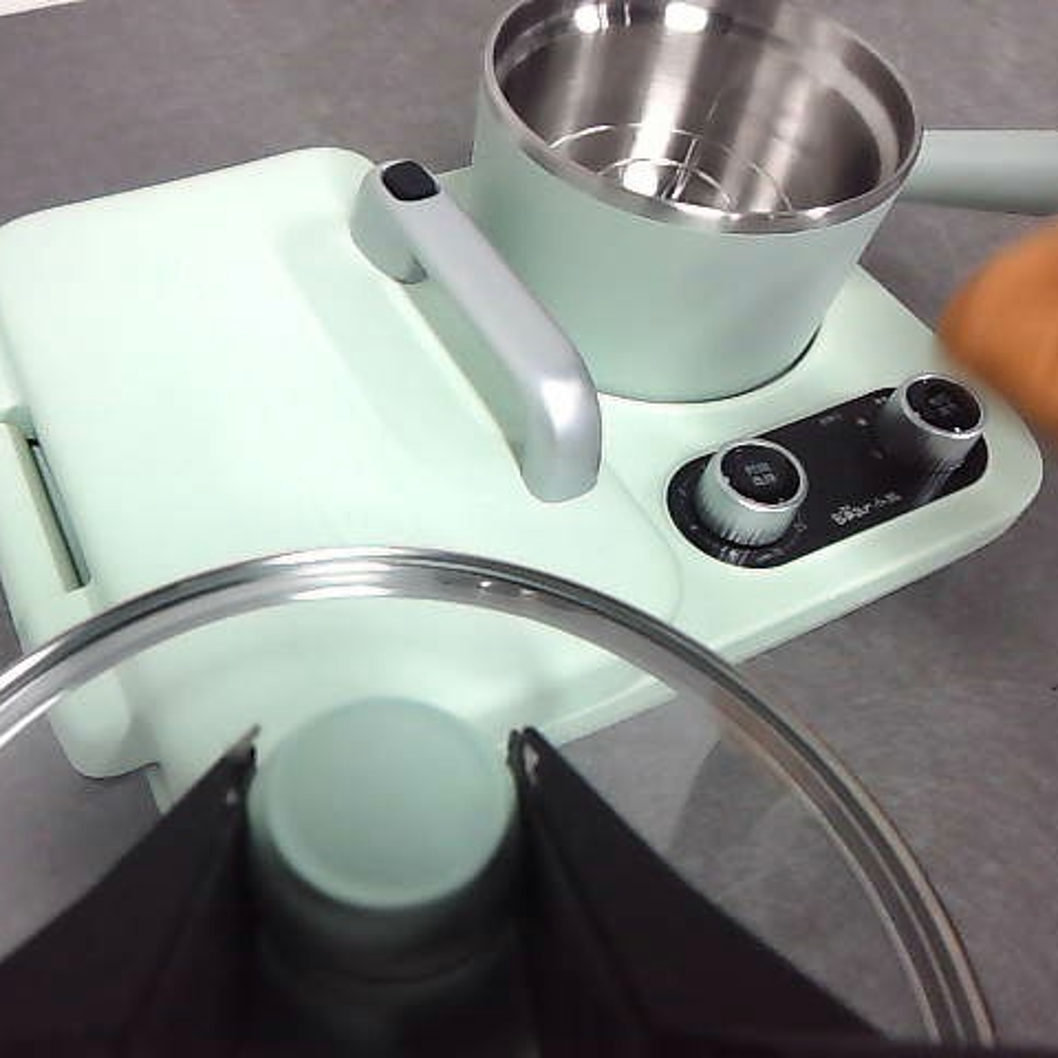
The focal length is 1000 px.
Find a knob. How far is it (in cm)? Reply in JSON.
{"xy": [752, 486], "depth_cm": 34.2}
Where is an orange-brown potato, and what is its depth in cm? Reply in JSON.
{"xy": [1008, 325], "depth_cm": 29.8}
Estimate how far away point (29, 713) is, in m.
0.171
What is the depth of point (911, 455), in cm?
36.5
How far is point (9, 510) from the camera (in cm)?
32.3
